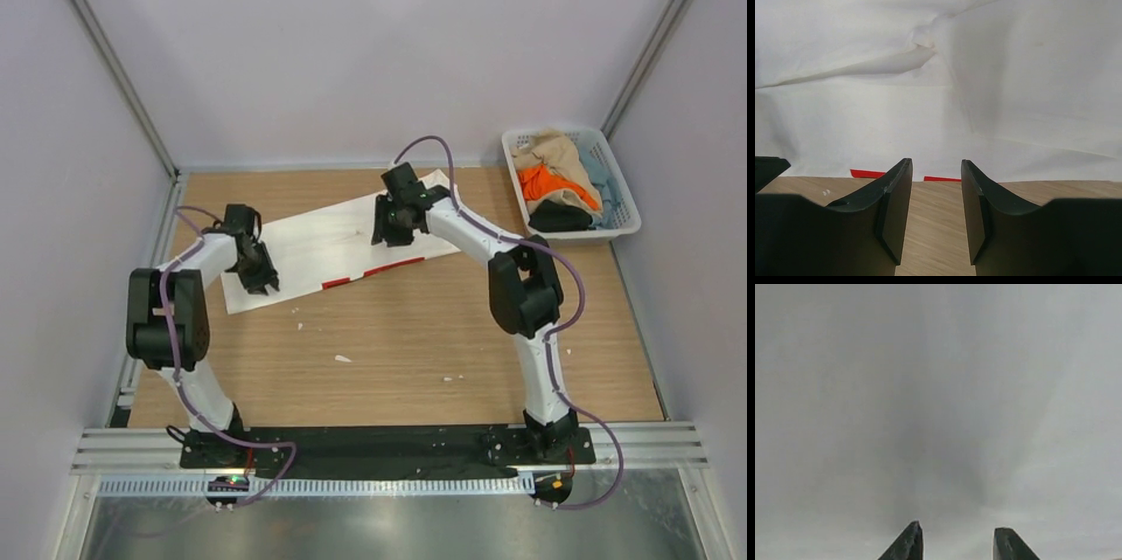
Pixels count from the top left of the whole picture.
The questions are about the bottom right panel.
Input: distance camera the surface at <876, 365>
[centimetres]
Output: 13.3 centimeters
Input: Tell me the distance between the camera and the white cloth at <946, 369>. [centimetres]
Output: 13.7 centimeters
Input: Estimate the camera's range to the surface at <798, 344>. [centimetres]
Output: 12.7 centimeters
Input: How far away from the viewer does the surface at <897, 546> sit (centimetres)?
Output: 12.3 centimeters
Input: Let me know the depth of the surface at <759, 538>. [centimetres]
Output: 15.3 centimeters
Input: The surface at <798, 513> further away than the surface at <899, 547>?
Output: Yes
